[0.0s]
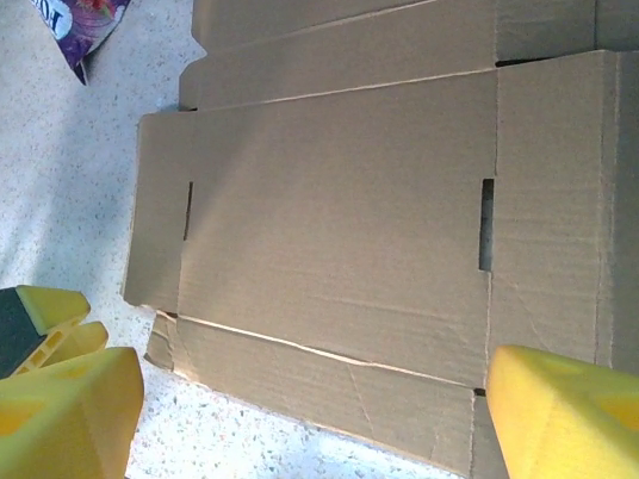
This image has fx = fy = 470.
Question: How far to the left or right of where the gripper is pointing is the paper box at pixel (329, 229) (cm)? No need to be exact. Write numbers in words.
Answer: Right one centimetre.

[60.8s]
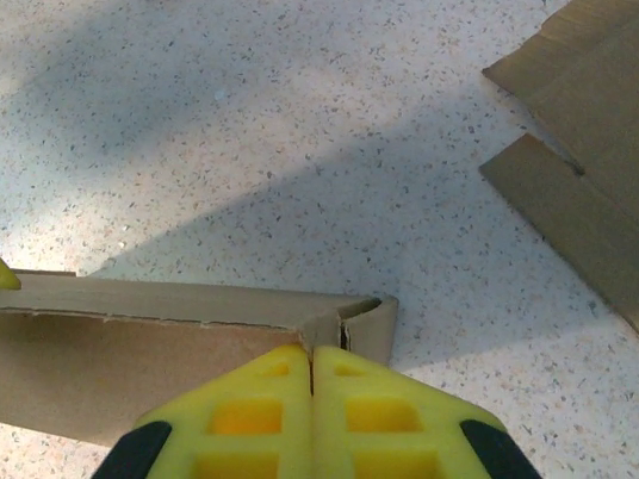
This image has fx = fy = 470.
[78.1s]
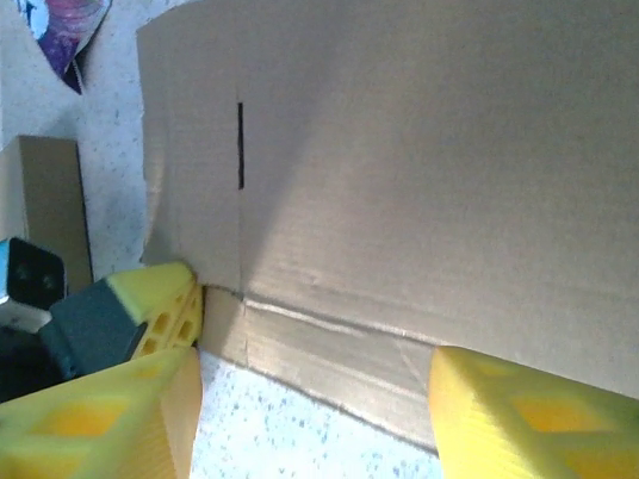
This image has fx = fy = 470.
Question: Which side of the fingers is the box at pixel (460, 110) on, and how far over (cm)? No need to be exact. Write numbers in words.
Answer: Right five centimetres.

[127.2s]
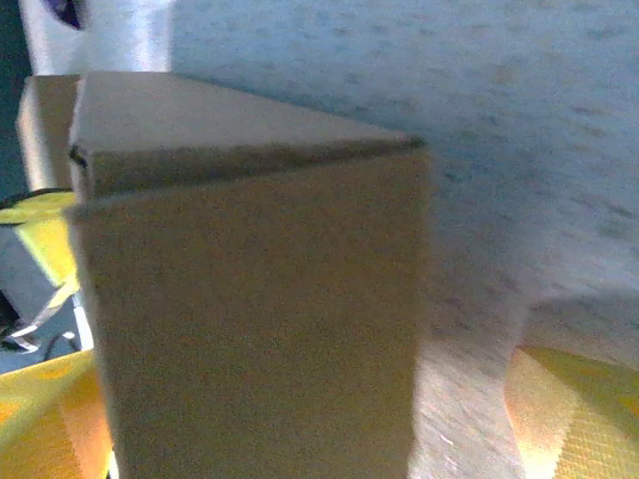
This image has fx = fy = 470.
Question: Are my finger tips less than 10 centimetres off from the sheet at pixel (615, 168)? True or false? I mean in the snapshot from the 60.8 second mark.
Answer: False.

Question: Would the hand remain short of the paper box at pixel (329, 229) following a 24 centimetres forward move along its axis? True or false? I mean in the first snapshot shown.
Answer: False.

